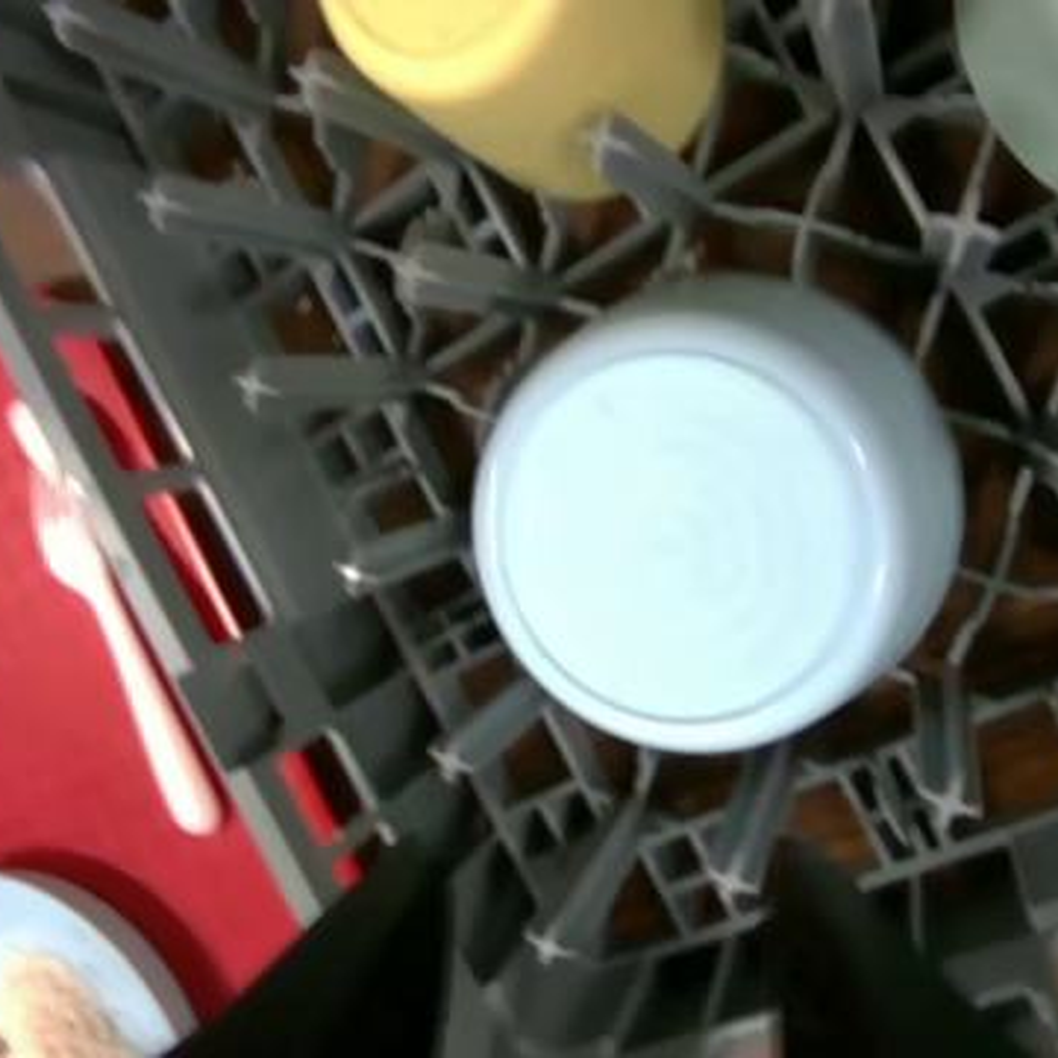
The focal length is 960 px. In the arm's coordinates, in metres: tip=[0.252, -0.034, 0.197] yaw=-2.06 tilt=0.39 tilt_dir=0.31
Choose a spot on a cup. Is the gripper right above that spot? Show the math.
Cup: pixel (715, 515)
Where the gripper would land: (758, 611)
Gap right in the picture ≈ -0.009 m
Gap up in the picture ≈ 0.020 m
Picture right, in the arm's axes = (cos(yaw), sin(yaw)) = (cos(-2.06), sin(-2.06)) = (-0.470, -0.883)
Picture up, in the arm's axes = (-sin(yaw), cos(yaw)) = (0.883, -0.470)
Move = gap right * picture right + gap up * picture up = -0.009 * (-0.470, -0.883) + 0.020 * (0.883, -0.470) = (0.022, -0.001) m
Goal = tip + move = (0.252, -0.034) + (0.022, -0.001) = (0.274, -0.035) m
Distance to move = sqrt(0.022^2 + (-0.001)^2) = 0.022 m
Lined up (within 0.02 m)? 0.022 >= 0.02, so no
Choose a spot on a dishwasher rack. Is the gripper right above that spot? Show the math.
Dishwasher rack: pixel (336, 280)
Where the gripper would land: (758, 611)
Gap right in the picture ≈ -0.151 m
Gap up in the picture ≈ 0.079 m
Picture right, in the arm's axes = (cos(yaw), sin(yaw)) = (cos(-2.06), sin(-2.06)) = (-0.470, -0.883)
Picture up, in the arm's axes = (-sin(yaw), cos(yaw)) = (0.883, -0.470)
Move = gap right * picture right + gap up * picture up = -0.151 * (-0.470, -0.883) + 0.079 * (0.883, -0.470) = (0.141, 0.096) m
Goal = tip + move = (0.252, -0.034) + (0.141, 0.096) = (0.393, 0.062) m
Distance to move = sqrt(0.141^2 + 0.096^2) = 0.171 m
Lined up (within 0.02 m)? 0.171 >= 0.02, so no
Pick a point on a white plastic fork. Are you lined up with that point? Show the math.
White plastic fork: pixel (74, 559)
Where the gripper would land: (758, 611)
Gap right in the picture ≈ -0.274 m
Gap up in the picture ≈ -0.022 m (as if seen from straight overhead; perspective puts the point's pixel above the landing spot)
Picture right, in the arm's axes = (cos(yaw), sin(yaw)) = (cos(-2.06), sin(-2.06)) = (-0.470, -0.883)
Picture up, in the arm's axes = (-sin(yaw), cos(yaw)) = (0.883, -0.470)
Move = gap right * picture right + gap up * picture up = -0.274 * (-0.470, -0.883) + (-0.022) * (0.883, -0.470) = (0.109, 0.252) m
Goal = tip + move = (0.252, -0.034) + (0.109, 0.252) = (0.361, 0.218) m
Distance to move = sqrt(0.109^2 + 0.252^2) = 0.275 m
Lined up (within 0.02 m)? 0.275 >= 0.02, so no
